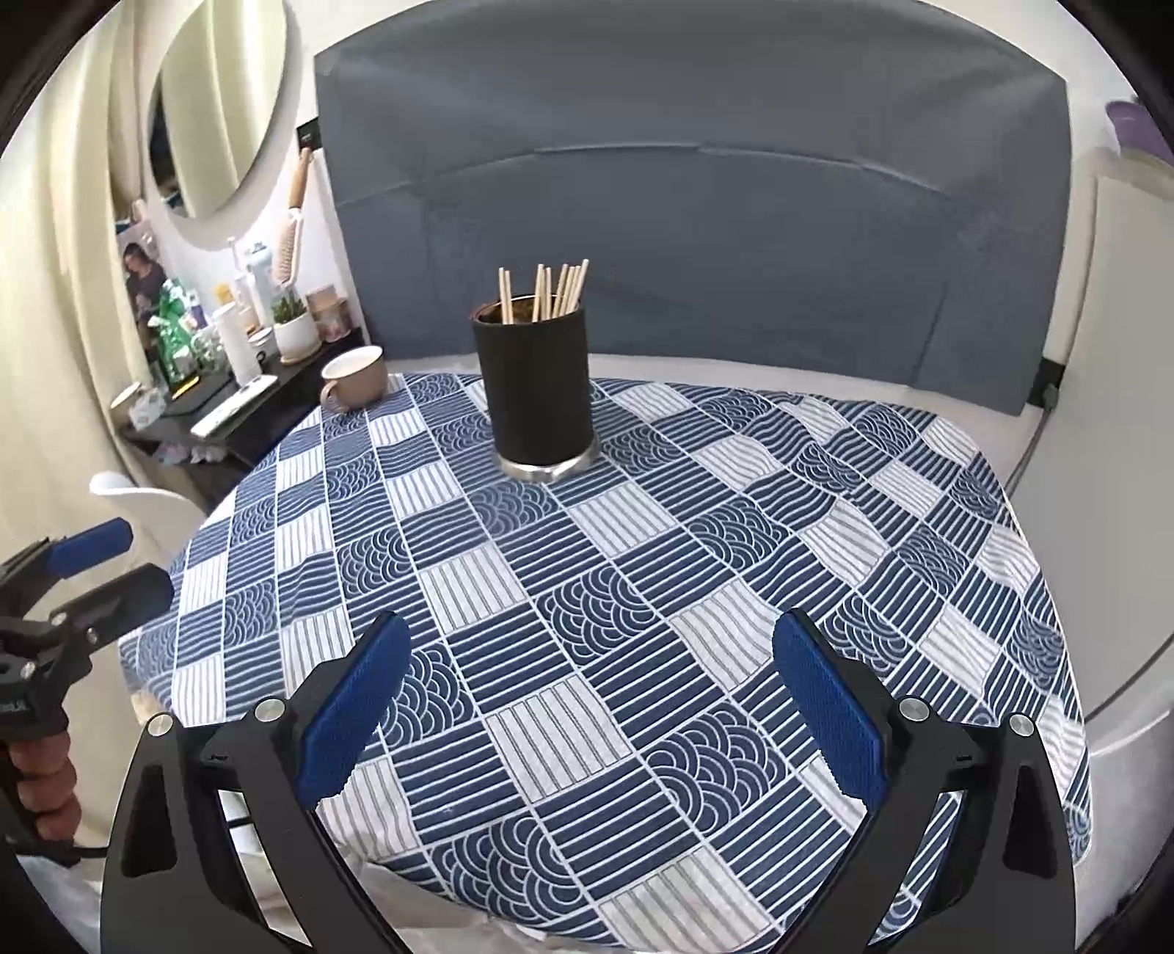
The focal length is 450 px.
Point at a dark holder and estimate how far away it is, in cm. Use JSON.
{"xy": [532, 362], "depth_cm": 38.3}
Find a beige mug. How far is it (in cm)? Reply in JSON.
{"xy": [356, 376], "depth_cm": 57.2}
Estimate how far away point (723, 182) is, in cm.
44.9
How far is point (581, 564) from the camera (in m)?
0.371
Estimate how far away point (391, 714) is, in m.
0.272
